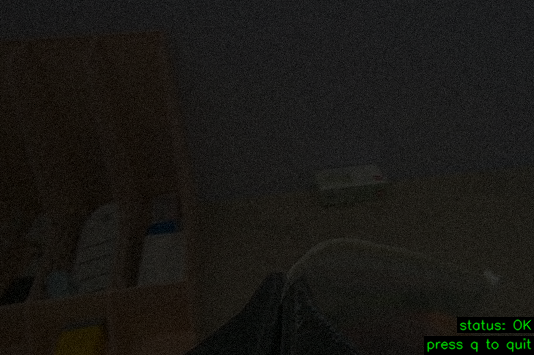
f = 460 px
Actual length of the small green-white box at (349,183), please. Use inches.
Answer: Lengthwise, the small green-white box at (349,183) comes in at around 4.6 inches.
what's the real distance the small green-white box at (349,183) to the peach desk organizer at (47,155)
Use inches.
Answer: The vector from the small green-white box at (349,183) to the peach desk organizer at (47,155) has a length of 16.7 inches.
